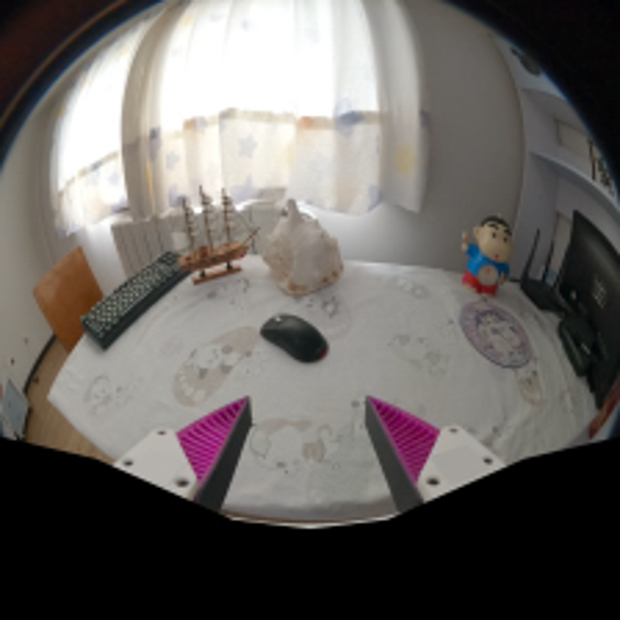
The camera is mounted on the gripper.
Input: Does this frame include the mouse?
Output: Yes
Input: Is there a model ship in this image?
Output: Yes
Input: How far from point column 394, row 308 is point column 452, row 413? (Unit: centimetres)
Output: 26.4 centimeters
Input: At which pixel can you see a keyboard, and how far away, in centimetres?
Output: column 137, row 294, 46.2 centimeters
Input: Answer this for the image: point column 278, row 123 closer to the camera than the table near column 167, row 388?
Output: No
